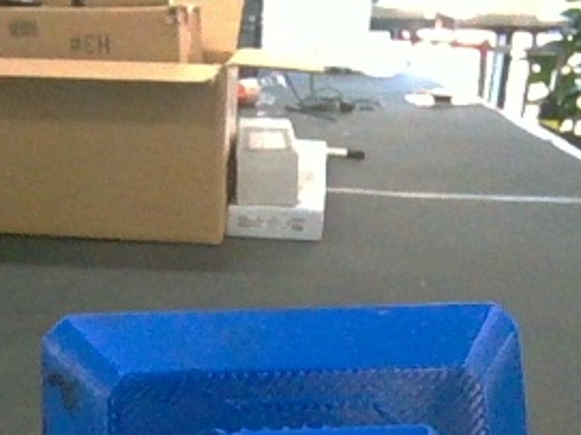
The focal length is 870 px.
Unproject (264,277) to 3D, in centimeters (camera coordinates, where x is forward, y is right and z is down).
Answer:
(113.0, -3.4, 7.9)

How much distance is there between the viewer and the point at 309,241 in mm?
1293

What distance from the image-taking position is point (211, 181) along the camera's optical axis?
122.1 cm

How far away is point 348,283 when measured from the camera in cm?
112.7

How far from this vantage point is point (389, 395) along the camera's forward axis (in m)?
0.076

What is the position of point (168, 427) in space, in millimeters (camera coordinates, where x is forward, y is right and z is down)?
(71, -10, 18)

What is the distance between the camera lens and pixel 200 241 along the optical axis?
1.250 m

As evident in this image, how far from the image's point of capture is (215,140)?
1204mm

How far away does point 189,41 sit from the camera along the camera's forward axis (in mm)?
1278

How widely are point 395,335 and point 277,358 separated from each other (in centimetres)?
1.2

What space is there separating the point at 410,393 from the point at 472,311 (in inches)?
0.71

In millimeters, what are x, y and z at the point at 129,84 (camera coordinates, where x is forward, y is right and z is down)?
(1176, -215, -174)

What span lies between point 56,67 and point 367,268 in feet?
1.574

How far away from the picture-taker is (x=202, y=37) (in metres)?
1.412

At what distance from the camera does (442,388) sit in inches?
3.00
